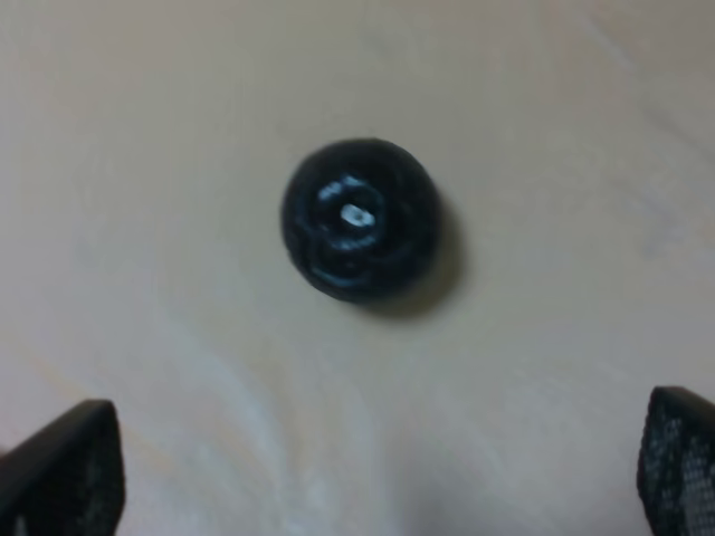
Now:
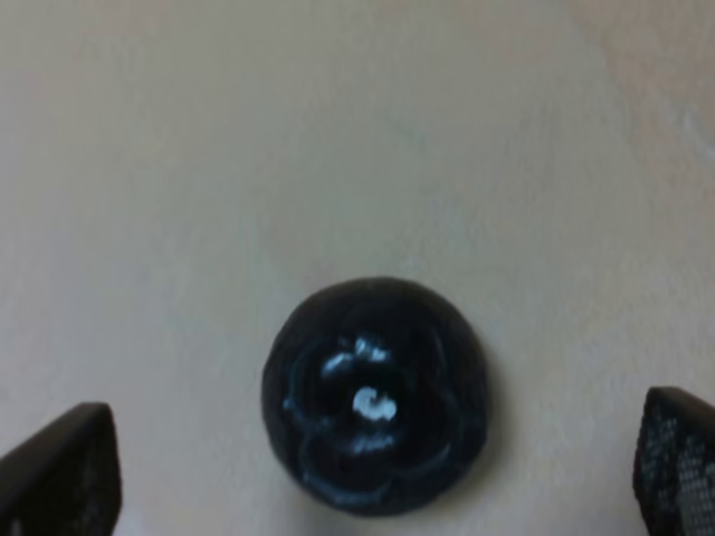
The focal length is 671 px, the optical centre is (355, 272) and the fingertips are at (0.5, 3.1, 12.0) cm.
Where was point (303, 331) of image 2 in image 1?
[305, 174]
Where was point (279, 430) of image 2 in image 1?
[294, 241]
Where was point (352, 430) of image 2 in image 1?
[344, 234]
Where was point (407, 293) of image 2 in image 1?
[377, 143]
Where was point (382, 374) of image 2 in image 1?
[361, 196]
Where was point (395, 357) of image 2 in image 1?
[370, 183]
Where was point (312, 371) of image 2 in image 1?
[313, 196]
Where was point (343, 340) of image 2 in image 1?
[333, 174]
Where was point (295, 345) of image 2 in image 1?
[300, 183]
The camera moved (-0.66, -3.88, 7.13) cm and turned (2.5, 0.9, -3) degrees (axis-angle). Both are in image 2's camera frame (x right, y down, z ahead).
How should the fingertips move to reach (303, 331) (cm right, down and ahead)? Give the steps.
Same point in image 1: (305, 174)
Lens distortion: small
Without the rotation = (305, 174) rotated by (-2.5, -0.9, 3) degrees = (299, 201)
Parallax in y = 201 − 331 = -130 px
Pixels from centre = 201 − 272 = -71 px
Depth = (focal length × move down − pixels from centre × move ahead) ÷ parallax = (671 × (-3.88) − (-71) × 7.13) ÷ (-130) = (-2603.48 − (-506.23)) ÷ (-130) = -2097.25 ÷ (-130) = 16.1 cm
Right of the camera = (x − centre x) × depth ÷ focal length = (303 − 355) × 16.1 ÷ 671 = -1.2 cm
Down from the camera = (y − centre y) × depth ÷ focal length = (331 − 272) × 16.1 ÷ 671 = 1.4 cm
From the fingertips = (right, down, depth) − fingertips = (-1.2, 1.4, 16.1) − (0.5, 3.1, 12.0) = (-1.7, -1.7, 4.1) cm
Would closing now pinch that exact spot? no
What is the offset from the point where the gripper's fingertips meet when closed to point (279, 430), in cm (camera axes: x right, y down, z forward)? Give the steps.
Same point in image 1: (294, 241)
Lens distortion: small
Without the rotation = (294, 241) rotated by (-2.5, -0.9, 3) degrees = (284, 267)
Parallax in y = 267 − 430 = -163 px
Pixels from centre = 267 − 272 = -5 px
Depth = (focal length × move down − pixels from centre × move ahead) ÷ parallax = (671 × (-3.88) − (-5) × 7.13) ÷ (-163) = (-2603.48 − (-35.65)) ÷ (-163) = -2567.83 ÷ (-163) = 15.8 cm
Right of the camera = (x − centre x) × depth ÷ focal length = (279 − 355) × 15.8 ÷ 671 = -1.8 cm
Down from the camera = (y − centre y) × depth ÷ focal length = (430 − 272) × 15.8 ÷ 671 = 3.7 cm
From the fingertips = (right, down, depth) − fingertips = (-1.8, 3.7, 15.8) − (0.5, 3.1, 12.0) = (-2.3, 0.6, 3.8) cm
Would closing now pinch that exact spot? no
